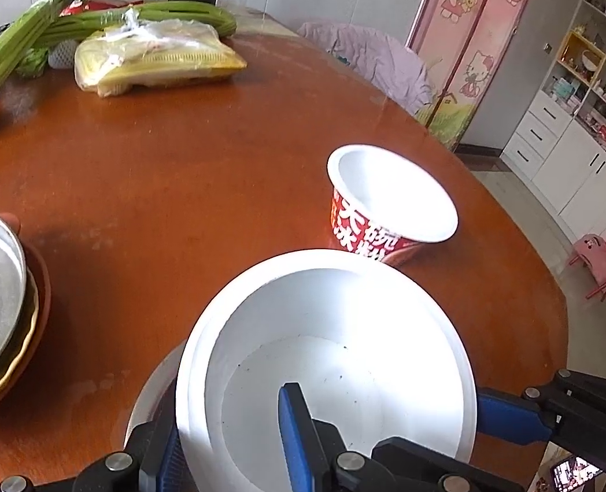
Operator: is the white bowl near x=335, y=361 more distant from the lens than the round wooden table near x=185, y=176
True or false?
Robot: false
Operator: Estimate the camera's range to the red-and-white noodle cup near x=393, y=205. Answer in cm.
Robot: 31.6 cm
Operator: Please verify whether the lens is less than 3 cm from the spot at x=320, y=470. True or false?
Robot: false
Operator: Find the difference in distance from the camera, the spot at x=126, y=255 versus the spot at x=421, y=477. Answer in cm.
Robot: 13.1 cm
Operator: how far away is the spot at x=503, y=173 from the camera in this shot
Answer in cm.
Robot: 265.5 cm
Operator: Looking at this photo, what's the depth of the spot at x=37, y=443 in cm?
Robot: 12.3 cm
